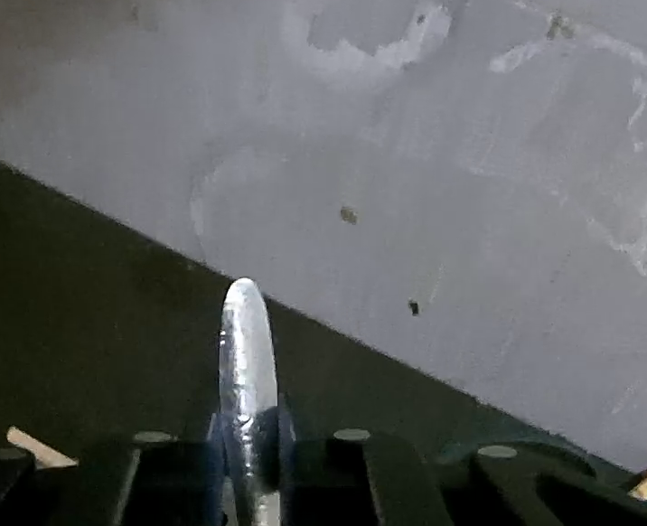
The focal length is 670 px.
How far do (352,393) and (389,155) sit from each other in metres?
0.084

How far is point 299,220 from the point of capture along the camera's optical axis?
0.242m

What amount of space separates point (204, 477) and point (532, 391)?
17.2 cm

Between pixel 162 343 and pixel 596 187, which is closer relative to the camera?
pixel 596 187

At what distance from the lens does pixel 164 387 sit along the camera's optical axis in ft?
0.712

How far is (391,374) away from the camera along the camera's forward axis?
246mm

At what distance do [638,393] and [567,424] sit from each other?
30 mm

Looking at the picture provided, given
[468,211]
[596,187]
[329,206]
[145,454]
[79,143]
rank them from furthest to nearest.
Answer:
[79,143]
[329,206]
[468,211]
[596,187]
[145,454]

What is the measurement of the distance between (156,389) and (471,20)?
152 mm

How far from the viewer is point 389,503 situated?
7.8cm

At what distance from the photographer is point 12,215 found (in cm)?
26.5

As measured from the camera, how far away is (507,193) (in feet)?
0.667

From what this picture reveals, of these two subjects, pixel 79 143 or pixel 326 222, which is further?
pixel 79 143

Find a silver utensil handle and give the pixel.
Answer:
(247, 360)

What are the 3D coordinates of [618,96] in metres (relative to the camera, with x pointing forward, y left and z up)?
(0.174, -0.085, 0.046)

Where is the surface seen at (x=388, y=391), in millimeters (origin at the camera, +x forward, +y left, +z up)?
(240, -24, -46)

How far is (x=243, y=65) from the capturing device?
0.716 feet

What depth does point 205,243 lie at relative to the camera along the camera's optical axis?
266 millimetres
